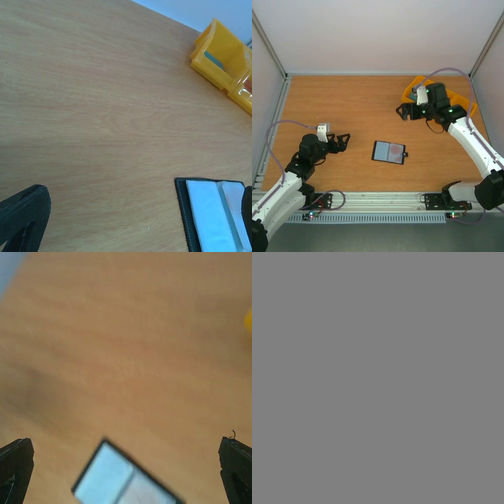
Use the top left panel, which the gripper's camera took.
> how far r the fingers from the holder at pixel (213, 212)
22.7 centimeters
